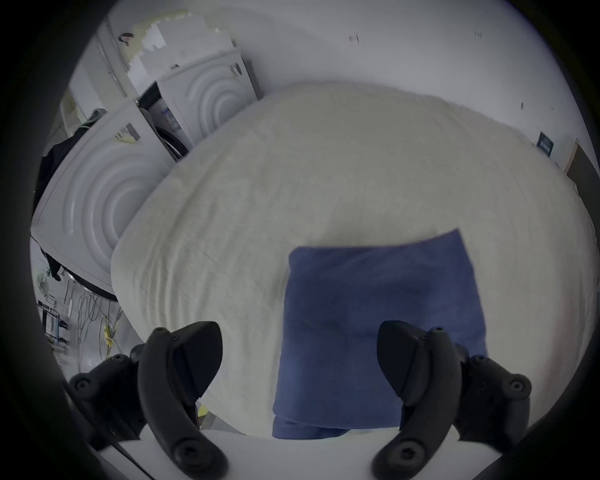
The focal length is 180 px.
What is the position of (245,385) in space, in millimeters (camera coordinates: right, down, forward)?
(-63, 164, 150)

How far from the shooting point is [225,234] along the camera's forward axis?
25.6 centimetres

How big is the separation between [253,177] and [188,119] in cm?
56.3

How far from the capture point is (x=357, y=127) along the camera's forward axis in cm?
34.0

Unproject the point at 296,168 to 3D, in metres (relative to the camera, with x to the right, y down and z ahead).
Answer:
(-0.007, -0.129, 0.300)

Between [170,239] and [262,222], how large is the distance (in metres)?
0.196

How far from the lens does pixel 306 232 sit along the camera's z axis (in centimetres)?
23.2

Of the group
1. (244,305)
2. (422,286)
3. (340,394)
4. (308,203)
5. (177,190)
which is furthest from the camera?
(177,190)

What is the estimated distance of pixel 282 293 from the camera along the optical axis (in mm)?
199

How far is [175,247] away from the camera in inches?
10.48

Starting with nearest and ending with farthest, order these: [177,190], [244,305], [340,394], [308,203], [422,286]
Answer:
[340,394] → [422,286] → [244,305] → [308,203] → [177,190]

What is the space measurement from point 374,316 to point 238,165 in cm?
36.9

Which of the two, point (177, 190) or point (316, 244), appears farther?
point (177, 190)

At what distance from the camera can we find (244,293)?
0.207 metres

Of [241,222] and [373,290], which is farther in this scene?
[241,222]

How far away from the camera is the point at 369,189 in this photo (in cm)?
24.5

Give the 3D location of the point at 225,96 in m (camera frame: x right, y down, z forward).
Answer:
(-0.369, -0.710, 0.629)

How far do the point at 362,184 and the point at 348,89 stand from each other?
0.616 meters

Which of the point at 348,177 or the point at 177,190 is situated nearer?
the point at 348,177

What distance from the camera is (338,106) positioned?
431 millimetres

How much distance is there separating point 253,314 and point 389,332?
153mm

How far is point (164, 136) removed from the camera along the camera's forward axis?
523mm

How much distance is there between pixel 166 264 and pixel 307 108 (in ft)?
1.825
